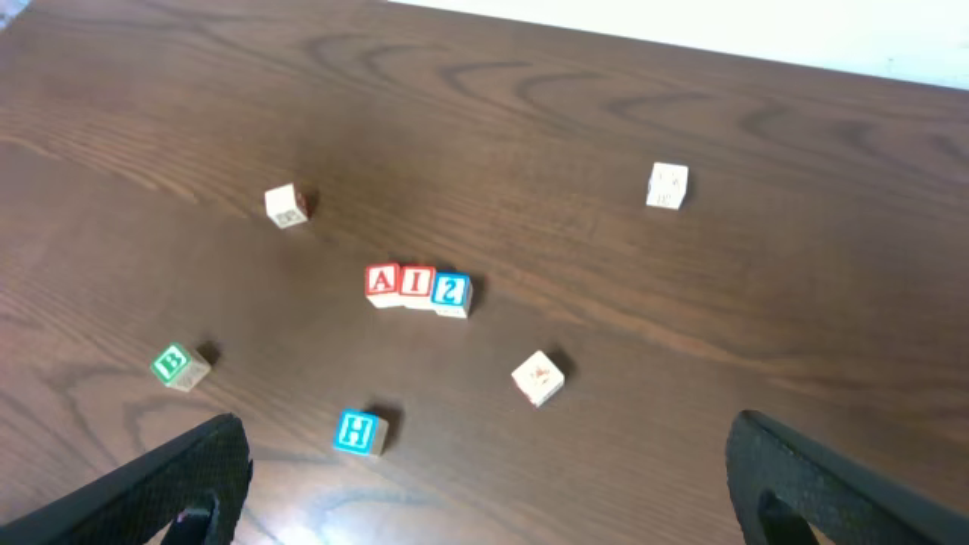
end effector lateral offset to the plain pale cube at (668, 180): 6.7 inches to the right.
left or right from the gripper to the block at (539, 379): Right.
fingertip advance needed to reach the block at (539, 379): 9.7 inches.
depth reading for the plain pale cube at (668, 180): 17.6 inches.
